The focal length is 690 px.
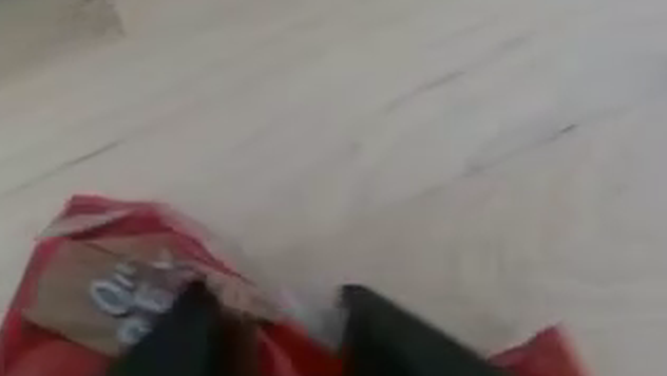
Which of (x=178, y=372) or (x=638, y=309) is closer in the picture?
(x=178, y=372)

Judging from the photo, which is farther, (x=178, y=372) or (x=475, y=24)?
(x=475, y=24)

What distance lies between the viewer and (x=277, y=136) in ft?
0.34

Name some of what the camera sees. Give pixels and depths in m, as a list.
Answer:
- red packet [85,292]: 0.084 m

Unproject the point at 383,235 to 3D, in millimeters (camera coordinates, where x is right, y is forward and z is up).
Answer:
(7, 106, -7)

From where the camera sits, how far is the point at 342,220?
4.13 inches

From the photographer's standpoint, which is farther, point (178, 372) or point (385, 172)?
point (385, 172)

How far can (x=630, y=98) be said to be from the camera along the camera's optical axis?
0.12 meters

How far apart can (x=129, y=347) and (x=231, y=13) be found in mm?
53

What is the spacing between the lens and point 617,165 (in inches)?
4.48

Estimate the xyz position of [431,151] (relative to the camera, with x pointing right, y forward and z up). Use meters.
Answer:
(0.014, 0.109, 0.006)

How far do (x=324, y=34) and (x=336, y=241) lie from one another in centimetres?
3.2

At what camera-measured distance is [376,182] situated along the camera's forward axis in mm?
107

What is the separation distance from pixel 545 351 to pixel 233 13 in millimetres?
68

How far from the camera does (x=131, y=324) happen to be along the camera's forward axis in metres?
0.08

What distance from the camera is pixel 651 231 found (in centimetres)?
11.3

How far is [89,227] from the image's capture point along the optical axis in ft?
0.28
